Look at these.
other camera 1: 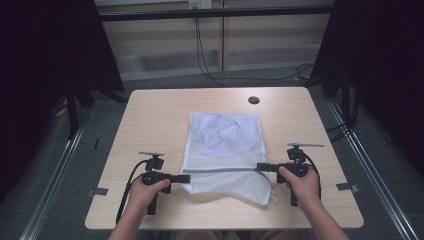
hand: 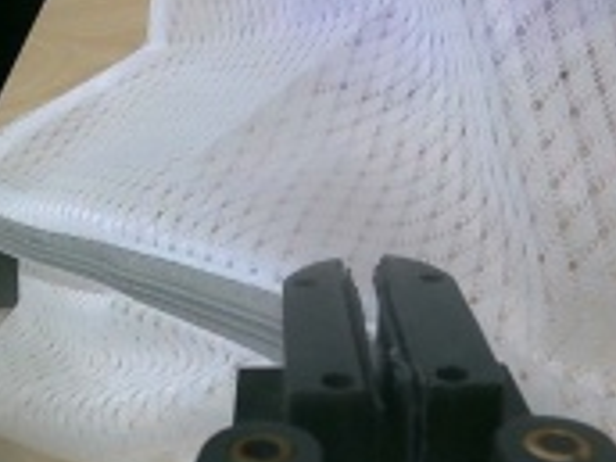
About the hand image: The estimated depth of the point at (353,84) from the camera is 224 mm.
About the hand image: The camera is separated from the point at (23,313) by 243 mm.
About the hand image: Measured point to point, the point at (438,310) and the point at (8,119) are 483 mm apart.
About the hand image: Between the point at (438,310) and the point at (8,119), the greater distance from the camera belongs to the point at (8,119).
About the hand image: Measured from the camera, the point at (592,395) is 151 mm away.
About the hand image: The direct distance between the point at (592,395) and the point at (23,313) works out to 173 mm.
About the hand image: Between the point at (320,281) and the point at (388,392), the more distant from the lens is the point at (320,281).
